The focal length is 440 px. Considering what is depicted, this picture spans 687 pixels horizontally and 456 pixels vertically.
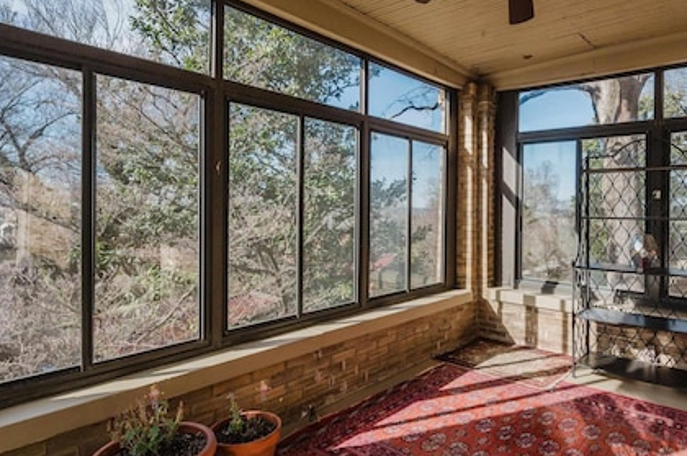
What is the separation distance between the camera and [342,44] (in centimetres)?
394

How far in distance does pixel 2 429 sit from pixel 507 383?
11.1ft

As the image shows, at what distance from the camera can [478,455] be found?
8.88 feet

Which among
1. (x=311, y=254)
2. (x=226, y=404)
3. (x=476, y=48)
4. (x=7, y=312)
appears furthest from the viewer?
(x=476, y=48)

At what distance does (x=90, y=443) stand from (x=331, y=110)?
109 inches

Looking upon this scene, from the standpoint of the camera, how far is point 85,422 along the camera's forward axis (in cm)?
245

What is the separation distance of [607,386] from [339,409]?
7.64 feet

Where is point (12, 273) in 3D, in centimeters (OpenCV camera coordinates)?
(-161, 23, 250)

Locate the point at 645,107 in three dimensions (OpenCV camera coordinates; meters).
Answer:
(3.03, -1.22, 4.03)

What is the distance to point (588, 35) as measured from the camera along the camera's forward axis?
393cm

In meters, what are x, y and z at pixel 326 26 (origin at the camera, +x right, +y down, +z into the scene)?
(-0.11, -1.62, 3.66)

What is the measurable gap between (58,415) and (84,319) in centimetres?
50

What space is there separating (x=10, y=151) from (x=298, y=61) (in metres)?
1.98

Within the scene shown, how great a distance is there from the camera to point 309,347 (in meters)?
3.38

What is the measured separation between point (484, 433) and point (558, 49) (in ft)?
12.4

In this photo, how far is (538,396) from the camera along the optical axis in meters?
3.47

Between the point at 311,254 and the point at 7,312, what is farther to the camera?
the point at 311,254

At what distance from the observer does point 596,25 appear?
146 inches

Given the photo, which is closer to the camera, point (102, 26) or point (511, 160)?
point (102, 26)

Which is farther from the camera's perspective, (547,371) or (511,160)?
(511,160)

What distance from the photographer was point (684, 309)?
3.75 metres

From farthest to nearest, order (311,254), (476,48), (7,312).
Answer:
(476,48), (311,254), (7,312)

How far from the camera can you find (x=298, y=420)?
337cm
